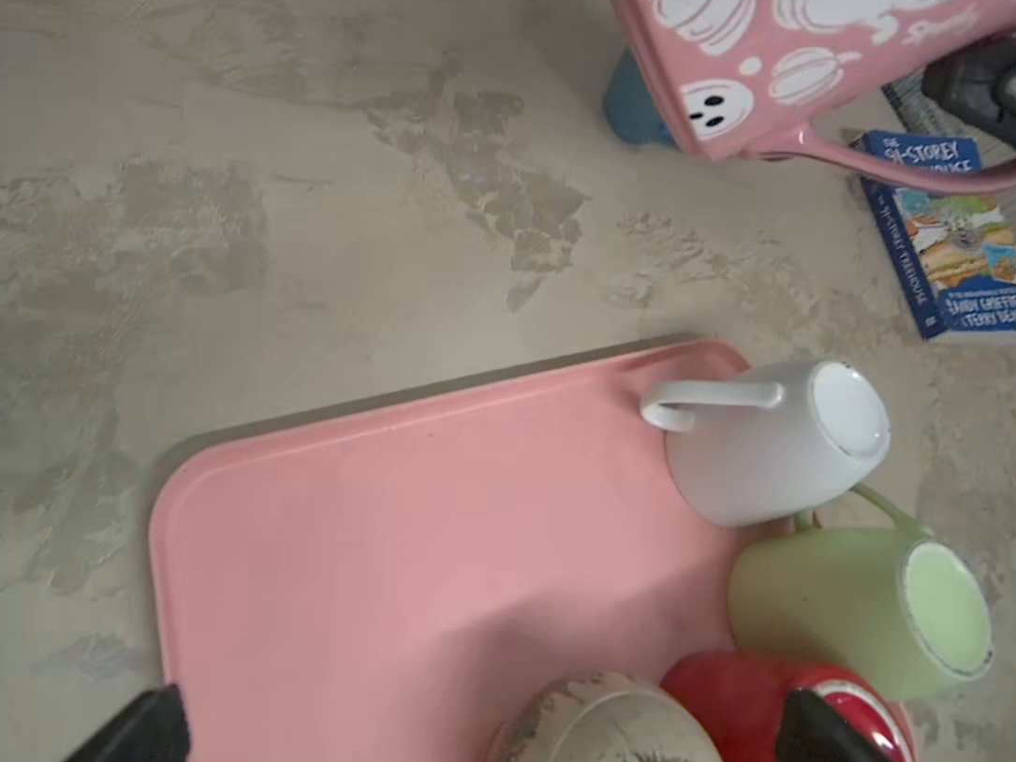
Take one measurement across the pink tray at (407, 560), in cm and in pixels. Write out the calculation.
Real size ≈ 29.6 cm
Edge pixels: (164, 658), (724, 597)
Apparent size = √((724 − 164)² + (658 − 597)²) = 563 px
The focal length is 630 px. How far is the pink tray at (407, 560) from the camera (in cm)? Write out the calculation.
Distance from the camera = focal length × real size ÷ apparent size = 630 × 29.6 ÷ 563 = 33.1 cm
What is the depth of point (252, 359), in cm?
33.3
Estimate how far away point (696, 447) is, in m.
0.38
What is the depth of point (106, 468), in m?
0.29
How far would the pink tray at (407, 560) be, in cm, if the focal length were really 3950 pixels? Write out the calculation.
Distance from the camera = focal length × real size ÷ apparent size = 3950 × 29.6 ÷ 563 = 207.7 cm
